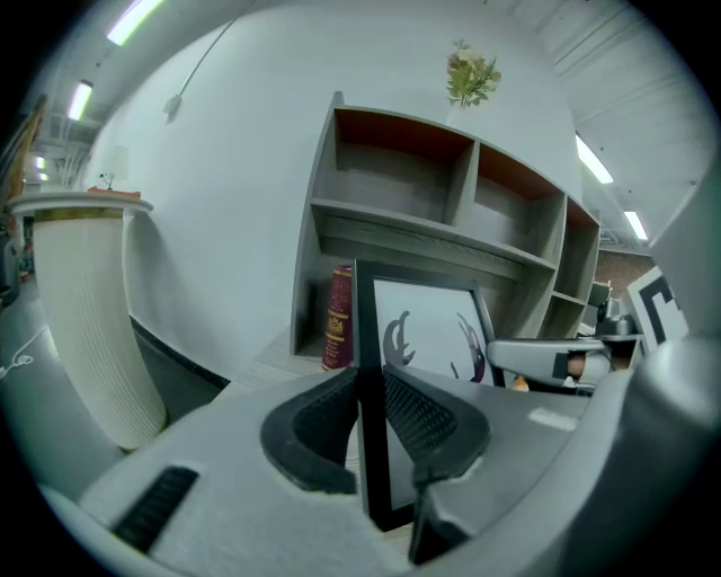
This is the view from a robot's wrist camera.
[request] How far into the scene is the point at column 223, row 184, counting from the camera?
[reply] roughly 40.7 cm
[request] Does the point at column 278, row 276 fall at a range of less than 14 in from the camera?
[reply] no
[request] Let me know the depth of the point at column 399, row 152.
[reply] roughly 37.1 cm
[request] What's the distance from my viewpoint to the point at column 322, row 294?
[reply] roughly 45.3 cm
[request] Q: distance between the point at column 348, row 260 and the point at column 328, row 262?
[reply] roughly 5.4 cm
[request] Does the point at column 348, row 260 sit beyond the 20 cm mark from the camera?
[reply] yes
